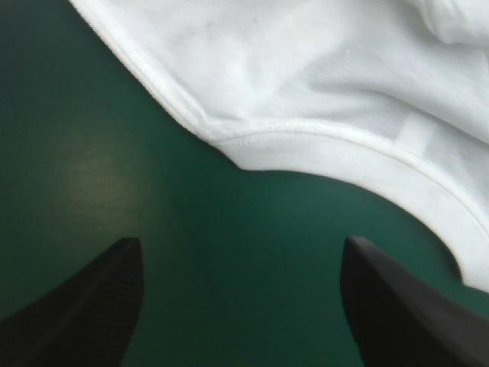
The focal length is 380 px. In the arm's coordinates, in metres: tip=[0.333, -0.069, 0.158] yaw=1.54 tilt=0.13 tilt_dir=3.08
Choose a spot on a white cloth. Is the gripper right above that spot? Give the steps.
White cloth: at (364, 93)
Where the gripper would land: (243, 196)
Gap right in the image ≈ 0.056 m
Gap up in the image ≈ 0.048 m
Image right, in the arm's axes = (cos(yaw), sin(yaw)) = (cos(1.54), sin(1.54)) = (0.031, 1.000)
Image up, in the arm's axes = (-sin(yaw), cos(yaw)) = (-1.000, 0.031)
Move = gap right × image right + gap up × image up = 0.056 × (0.031, 1.000) + 0.048 × (-1.000, 0.031) = (-0.046, 0.057) m
New position = tip + move = (0.333, -0.069) + (-0.046, 0.057) = (0.287, -0.012) m
Distance to move = √((-0.046)² + 0.057²) = 0.073 m
Lined up (within 0.02 m)? 0.073 ≥ 0.02, so no
